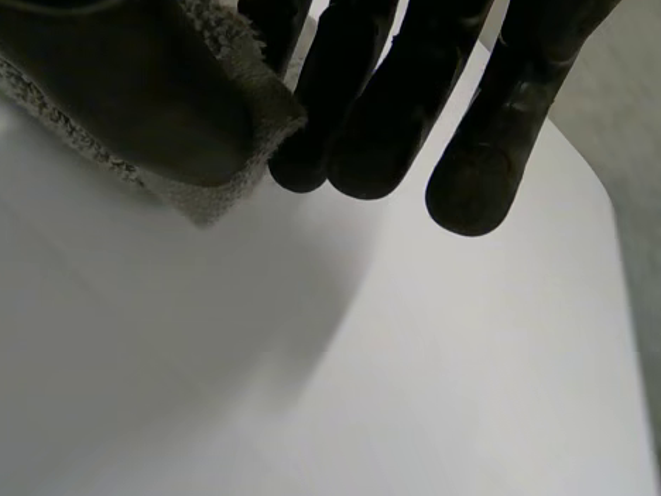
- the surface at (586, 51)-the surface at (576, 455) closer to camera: The surface at (576, 455)
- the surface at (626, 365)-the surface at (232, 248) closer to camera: The surface at (232, 248)
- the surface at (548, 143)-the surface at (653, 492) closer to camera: The surface at (653, 492)
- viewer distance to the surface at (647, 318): 66.9 cm
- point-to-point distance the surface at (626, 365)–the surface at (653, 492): 8.0 cm
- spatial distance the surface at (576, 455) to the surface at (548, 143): 34.8 cm
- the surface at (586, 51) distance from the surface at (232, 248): 52.1 cm
